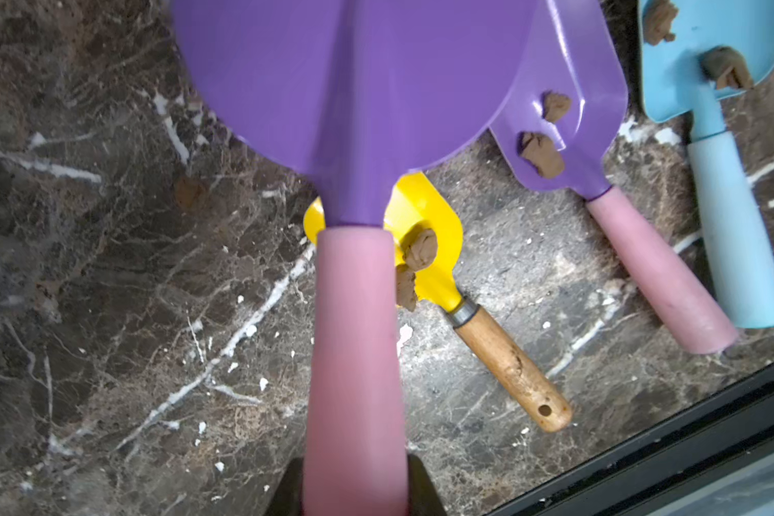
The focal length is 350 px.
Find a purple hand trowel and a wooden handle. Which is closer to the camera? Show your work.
Purple hand trowel: pixel (357, 74), depth ≈ 7.3 cm
Wooden handle: pixel (490, 343), depth ≈ 20.0 cm
Compare the depths: 7.3 < 20.0
Answer: purple hand trowel
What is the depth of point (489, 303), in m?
0.219
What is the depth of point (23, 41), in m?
0.196
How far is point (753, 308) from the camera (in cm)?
18.6
